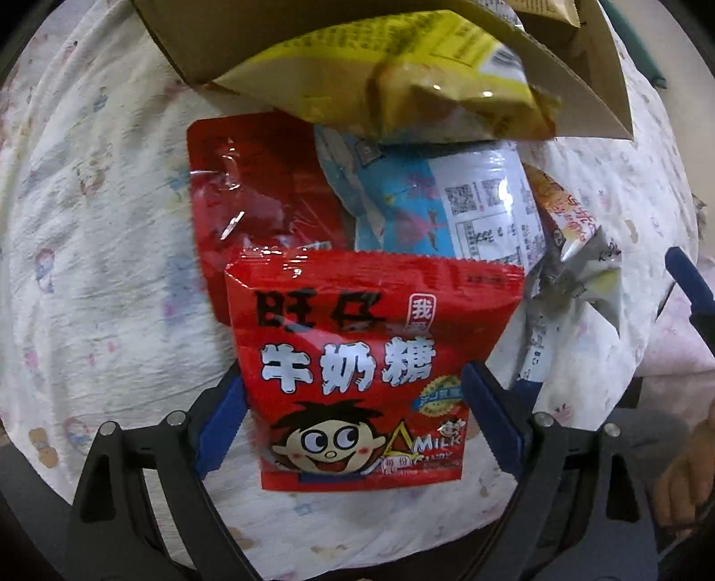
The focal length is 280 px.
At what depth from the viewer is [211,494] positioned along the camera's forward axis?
0.10 m

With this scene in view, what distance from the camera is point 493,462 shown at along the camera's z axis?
0.14 m

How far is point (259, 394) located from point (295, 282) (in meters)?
0.04

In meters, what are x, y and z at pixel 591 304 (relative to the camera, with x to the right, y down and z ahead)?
(0.144, 0.011, 0.125)

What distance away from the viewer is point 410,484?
11.0cm

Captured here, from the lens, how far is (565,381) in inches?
6.21

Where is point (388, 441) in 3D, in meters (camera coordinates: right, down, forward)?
(0.012, 0.066, 0.103)

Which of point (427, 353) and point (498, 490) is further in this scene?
point (498, 490)

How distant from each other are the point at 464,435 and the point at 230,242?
0.448 feet

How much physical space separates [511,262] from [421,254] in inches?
1.33

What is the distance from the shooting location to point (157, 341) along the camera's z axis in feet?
0.31

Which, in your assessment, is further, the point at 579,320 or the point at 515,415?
the point at 579,320

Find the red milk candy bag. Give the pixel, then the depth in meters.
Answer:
(358, 380), 0.090 meters

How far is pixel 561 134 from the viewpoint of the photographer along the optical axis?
0.507ft

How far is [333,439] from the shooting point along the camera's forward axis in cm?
9.6

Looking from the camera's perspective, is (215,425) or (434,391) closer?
(215,425)

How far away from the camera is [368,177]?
9.3 cm

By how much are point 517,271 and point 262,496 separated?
0.517 feet
